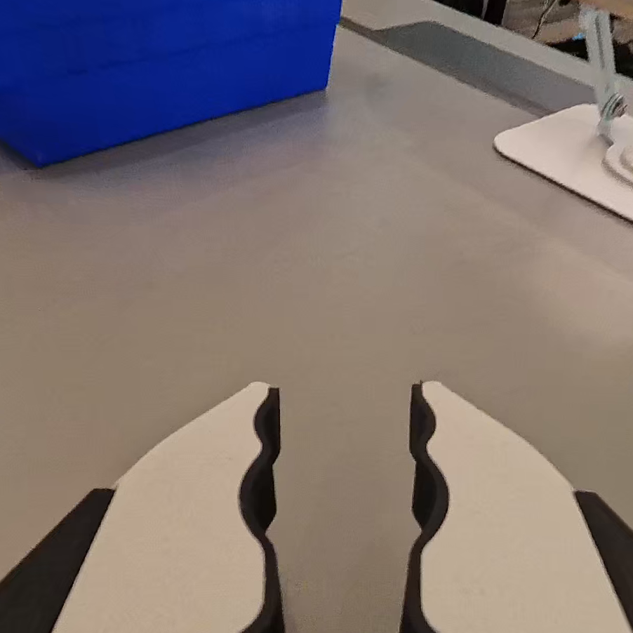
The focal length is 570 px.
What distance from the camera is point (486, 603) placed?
2.61 inches

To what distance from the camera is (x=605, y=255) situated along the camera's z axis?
0.373 metres

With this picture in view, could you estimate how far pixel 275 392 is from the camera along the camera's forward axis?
0.135 meters

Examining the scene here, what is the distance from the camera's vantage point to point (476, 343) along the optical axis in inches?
11.72

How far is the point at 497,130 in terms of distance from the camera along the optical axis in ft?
1.680

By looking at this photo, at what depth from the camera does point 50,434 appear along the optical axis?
0.237 metres

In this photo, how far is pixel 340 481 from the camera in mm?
225

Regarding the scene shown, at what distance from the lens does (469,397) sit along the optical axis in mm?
267

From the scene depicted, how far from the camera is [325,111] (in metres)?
0.520
